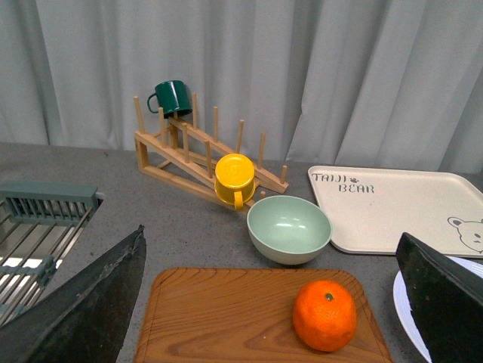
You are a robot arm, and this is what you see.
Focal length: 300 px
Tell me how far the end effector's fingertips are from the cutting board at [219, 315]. About 32.6 centimetres.
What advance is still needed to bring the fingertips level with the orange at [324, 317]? About 13.4 centimetres.
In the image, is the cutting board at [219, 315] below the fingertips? Yes.
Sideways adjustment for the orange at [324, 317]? 8.2 centimetres right.
